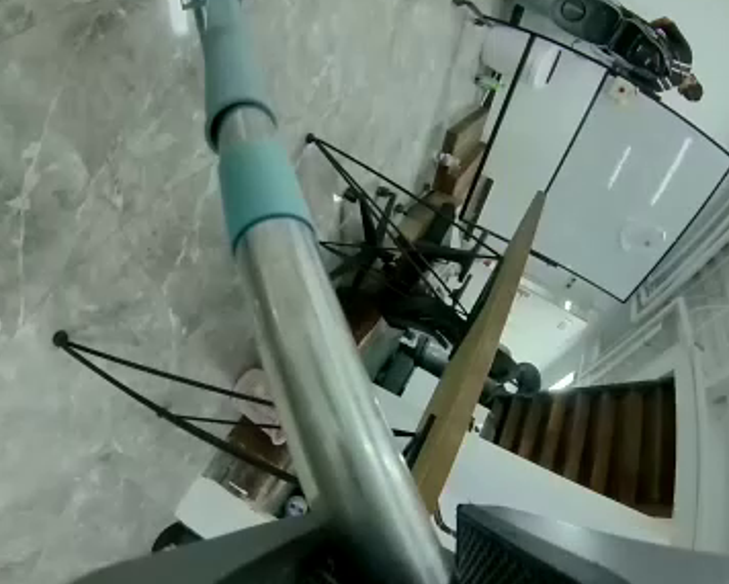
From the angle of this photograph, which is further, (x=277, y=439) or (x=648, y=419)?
(x=648, y=419)

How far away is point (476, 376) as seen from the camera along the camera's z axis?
42.2cm

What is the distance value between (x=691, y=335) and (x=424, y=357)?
2.589 meters

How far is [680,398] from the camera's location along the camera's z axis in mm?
1644

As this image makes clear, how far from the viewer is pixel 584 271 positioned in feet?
6.192

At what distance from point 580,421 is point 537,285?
6.494 ft

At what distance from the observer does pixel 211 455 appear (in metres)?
1.248

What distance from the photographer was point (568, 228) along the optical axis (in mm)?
1827

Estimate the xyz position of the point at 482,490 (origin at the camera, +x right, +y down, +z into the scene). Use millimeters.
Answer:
(616, 1060, 1349)

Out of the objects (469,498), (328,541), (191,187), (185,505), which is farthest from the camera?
(469,498)

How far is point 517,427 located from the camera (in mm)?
3166

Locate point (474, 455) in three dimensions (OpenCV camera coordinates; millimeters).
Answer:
(596, 901, 1472)

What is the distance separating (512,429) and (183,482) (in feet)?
11.208

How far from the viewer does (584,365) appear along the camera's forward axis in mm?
3611

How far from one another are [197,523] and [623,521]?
239.9 cm

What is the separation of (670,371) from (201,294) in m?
3.483

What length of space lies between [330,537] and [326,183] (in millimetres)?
1300

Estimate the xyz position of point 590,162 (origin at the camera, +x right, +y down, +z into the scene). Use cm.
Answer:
(131.0, -85.2, 156.1)

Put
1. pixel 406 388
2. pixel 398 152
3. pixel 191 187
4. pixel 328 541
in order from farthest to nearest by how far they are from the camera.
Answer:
pixel 406 388 → pixel 398 152 → pixel 191 187 → pixel 328 541

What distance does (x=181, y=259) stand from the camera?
0.788 m

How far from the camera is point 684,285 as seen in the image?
88.78 inches

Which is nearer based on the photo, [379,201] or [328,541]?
[328,541]
